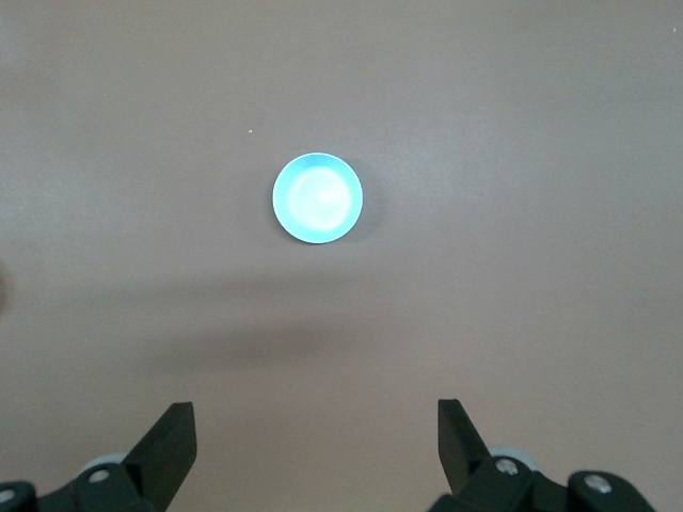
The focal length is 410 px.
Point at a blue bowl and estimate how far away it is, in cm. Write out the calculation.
Location: (317, 197)
Endpoints: (272, 198), (362, 198)
Size in the image = 362 − 272 = 90 px
True size ≈ 12.3 cm
Distance = focal length × true size ÷ size in the image = 410 × 12.3 ÷ 90 = 56.0 cm
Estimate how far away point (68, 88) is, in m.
0.58
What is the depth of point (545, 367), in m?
0.61
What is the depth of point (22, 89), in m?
0.58
